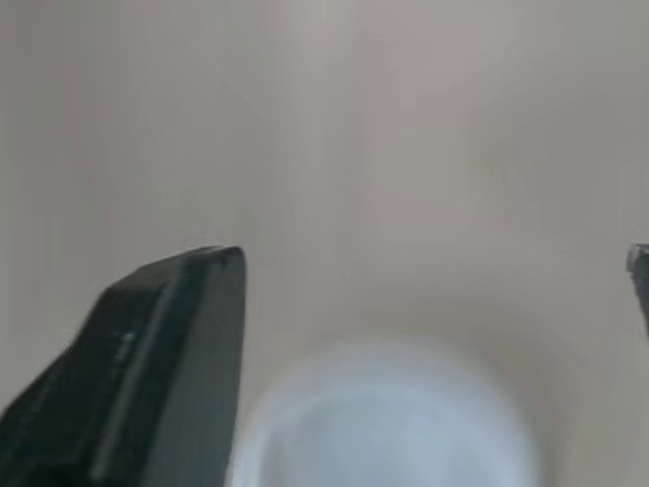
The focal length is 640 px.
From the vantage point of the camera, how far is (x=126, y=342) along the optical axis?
0.067 meters

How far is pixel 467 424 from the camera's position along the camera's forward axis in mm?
136

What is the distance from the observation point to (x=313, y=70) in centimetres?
15.1

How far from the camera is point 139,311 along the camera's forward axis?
70mm

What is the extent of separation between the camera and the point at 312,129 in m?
0.151

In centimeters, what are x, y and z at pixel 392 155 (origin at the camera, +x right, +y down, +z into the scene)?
(1.6, -2.1, 14.6)

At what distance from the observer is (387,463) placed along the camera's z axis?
0.140 meters

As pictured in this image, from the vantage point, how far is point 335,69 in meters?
0.150

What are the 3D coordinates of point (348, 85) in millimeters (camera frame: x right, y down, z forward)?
(6, -38, 150)

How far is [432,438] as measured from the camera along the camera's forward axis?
13.8 centimetres

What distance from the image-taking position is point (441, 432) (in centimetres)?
13.7

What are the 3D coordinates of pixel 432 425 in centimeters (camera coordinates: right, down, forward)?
(2.3, 3.9, 13.8)
